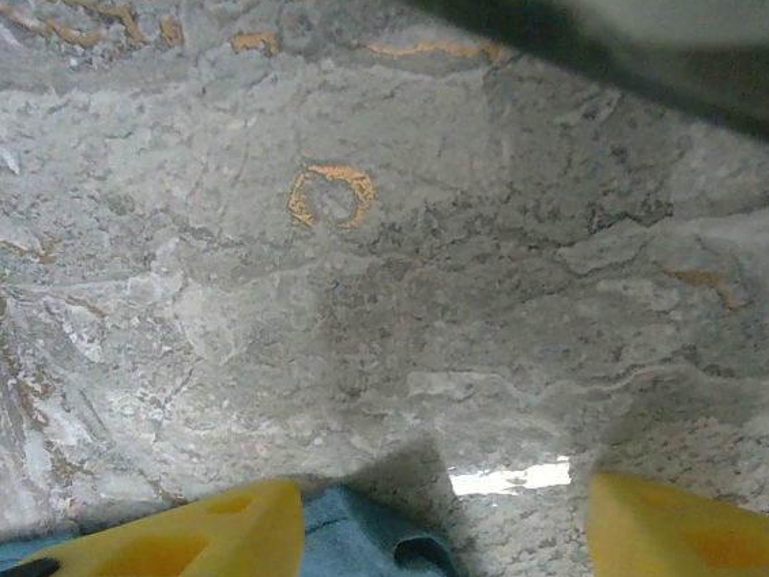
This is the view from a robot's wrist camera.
Can you confirm the blue cloth at x=376, y=570 lies to the right of the end effector?
=> no
Using the camera on my hand, how far up or down is the blue cloth at x=376, y=570 from where I point?
=> down by 2.3cm
Depth reading at the blue cloth at x=376, y=570?
=> approx. 10.6cm
